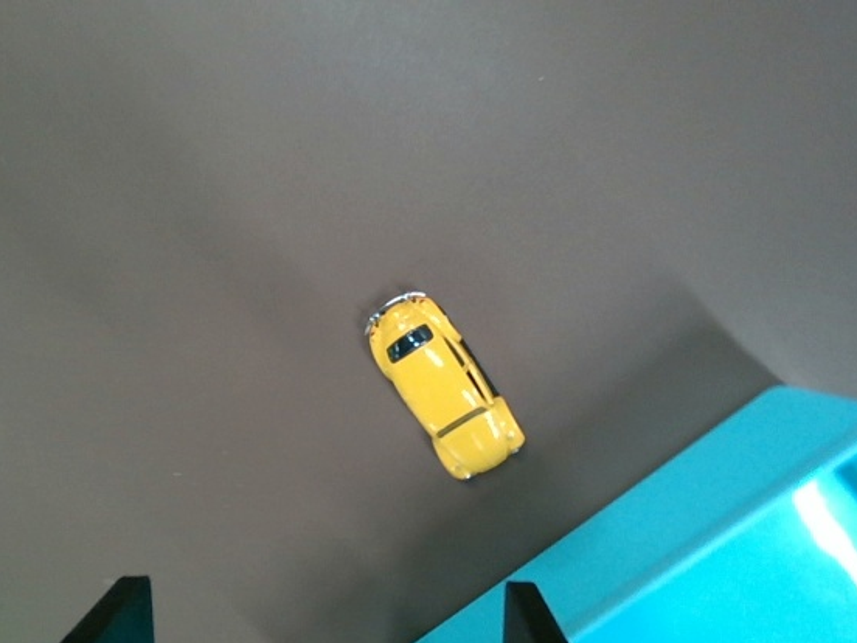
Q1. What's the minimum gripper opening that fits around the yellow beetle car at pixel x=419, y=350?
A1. Roughly 0.044 m.

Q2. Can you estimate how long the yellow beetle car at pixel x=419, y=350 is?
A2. Somewhere around 0.109 m.

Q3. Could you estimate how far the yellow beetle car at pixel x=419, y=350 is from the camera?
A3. Close to 0.318 m.

